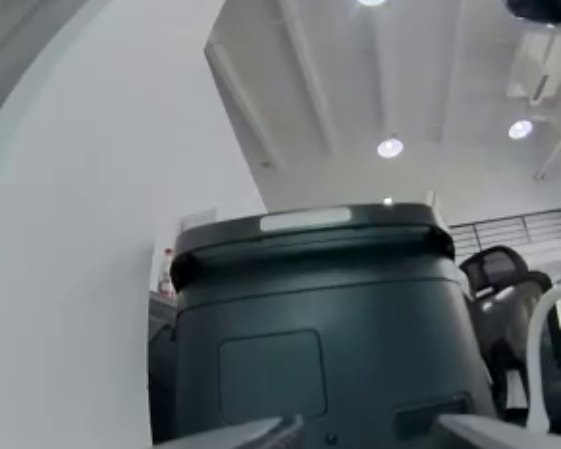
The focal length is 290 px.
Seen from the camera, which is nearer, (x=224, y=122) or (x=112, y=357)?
(x=112, y=357)

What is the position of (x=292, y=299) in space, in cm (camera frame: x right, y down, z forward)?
(1.5, 11.2, 43.0)

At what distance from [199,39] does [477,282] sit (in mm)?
1282

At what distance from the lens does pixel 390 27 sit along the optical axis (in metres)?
4.587

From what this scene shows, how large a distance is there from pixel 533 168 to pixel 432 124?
113.17 inches

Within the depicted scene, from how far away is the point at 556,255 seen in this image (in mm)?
4521

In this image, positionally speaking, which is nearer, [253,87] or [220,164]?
[220,164]

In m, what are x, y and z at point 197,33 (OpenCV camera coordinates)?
(-0.224, -0.474, 0.702)

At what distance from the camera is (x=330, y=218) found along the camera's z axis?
1.354 feet

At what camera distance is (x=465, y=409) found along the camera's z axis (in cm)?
29.7

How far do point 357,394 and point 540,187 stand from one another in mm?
7966

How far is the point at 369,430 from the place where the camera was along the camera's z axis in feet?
1.022

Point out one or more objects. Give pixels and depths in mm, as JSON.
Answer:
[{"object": "black machine", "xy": [311, 305], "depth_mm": 419}]

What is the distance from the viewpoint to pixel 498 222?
540.0cm

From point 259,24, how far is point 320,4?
1153 millimetres

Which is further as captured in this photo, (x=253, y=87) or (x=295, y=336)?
(x=253, y=87)

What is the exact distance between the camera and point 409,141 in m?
6.694

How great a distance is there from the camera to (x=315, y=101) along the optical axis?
6.240m
